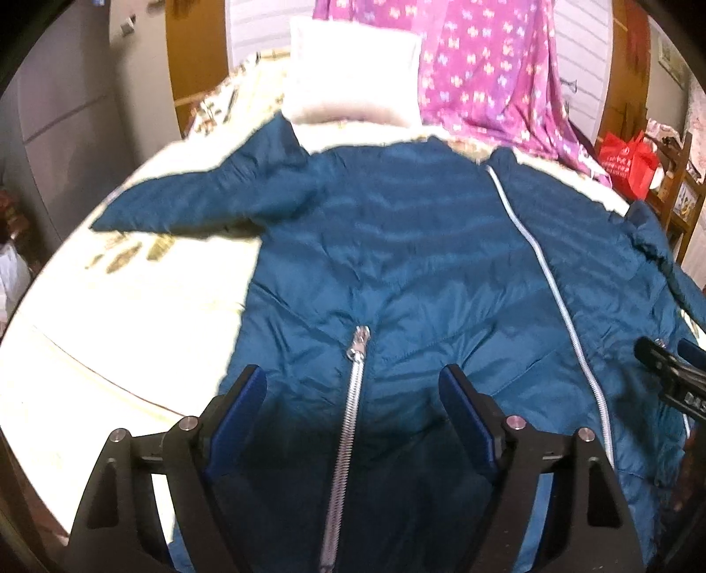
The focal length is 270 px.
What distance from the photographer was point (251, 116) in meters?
0.68

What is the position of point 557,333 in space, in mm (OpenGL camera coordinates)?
(155, -29, -162)

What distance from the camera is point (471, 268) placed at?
204mm

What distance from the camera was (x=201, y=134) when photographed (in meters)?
0.67

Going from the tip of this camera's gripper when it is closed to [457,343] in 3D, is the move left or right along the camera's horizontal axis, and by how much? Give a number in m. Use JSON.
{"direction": "right", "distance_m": 0.067}

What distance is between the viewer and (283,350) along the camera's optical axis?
162mm

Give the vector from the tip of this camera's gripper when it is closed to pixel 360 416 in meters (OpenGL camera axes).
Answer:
(0.004, -0.031, -0.007)

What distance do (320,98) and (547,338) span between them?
764 millimetres

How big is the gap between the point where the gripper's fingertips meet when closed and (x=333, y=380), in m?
0.03

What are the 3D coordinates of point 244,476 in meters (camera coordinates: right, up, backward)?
(-0.055, -0.092, -0.107)

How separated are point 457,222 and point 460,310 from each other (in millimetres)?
120

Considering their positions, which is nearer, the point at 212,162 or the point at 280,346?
the point at 280,346

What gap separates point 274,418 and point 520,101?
119.2 cm

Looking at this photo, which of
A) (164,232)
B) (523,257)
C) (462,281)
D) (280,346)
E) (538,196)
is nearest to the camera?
(280,346)

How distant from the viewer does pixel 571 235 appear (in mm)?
259

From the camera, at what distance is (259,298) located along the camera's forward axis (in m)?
0.18

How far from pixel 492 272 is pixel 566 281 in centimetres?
9.4

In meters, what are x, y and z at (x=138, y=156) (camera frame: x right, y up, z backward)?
(-1.266, 0.825, -1.065)

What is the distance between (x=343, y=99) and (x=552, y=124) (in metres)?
0.79

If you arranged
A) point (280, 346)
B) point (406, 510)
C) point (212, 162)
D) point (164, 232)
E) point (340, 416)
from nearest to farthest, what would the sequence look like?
point (406, 510) → point (340, 416) → point (280, 346) → point (164, 232) → point (212, 162)

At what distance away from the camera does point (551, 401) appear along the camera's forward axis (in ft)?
0.40

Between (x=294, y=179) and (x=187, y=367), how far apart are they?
0.22m

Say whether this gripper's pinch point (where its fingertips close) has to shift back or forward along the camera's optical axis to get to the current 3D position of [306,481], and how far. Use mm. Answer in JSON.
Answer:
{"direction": "back", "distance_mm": 21}

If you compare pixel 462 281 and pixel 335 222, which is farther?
pixel 335 222

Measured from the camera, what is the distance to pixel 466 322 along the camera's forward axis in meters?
0.17

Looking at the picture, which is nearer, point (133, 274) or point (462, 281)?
point (462, 281)

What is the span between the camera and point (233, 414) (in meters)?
0.08
